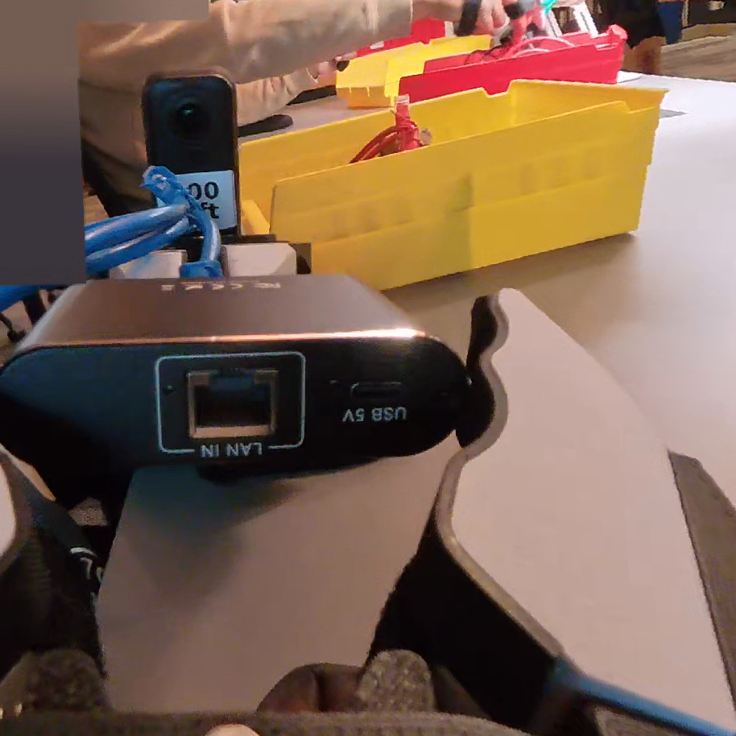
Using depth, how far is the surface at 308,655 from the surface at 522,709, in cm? About 18.0 cm.
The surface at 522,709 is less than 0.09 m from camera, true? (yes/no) Yes.
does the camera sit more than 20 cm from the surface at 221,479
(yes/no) Yes.
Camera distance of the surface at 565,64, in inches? About 35.9 in.
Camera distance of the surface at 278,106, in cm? About 127.7 cm.
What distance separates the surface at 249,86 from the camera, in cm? About 120.9 cm.
